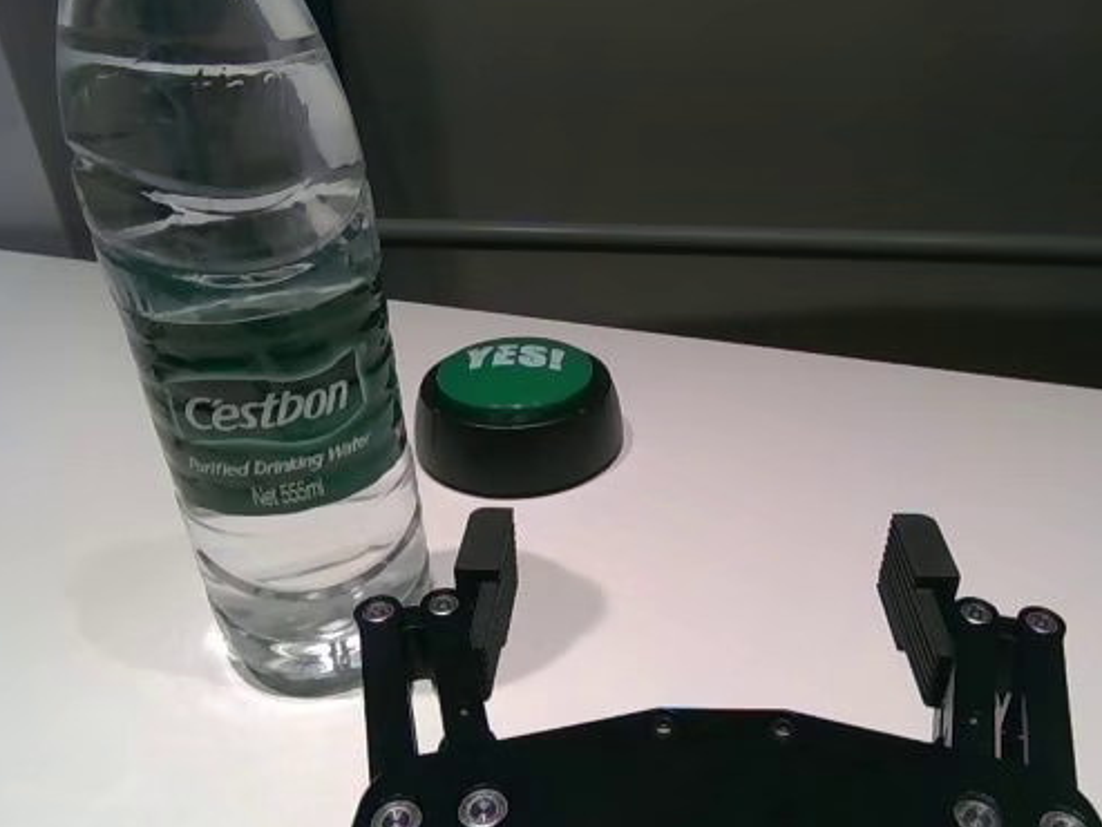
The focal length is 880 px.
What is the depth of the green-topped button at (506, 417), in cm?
35.8
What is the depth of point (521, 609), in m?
0.301
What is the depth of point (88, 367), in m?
0.459
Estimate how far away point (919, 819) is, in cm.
10.2
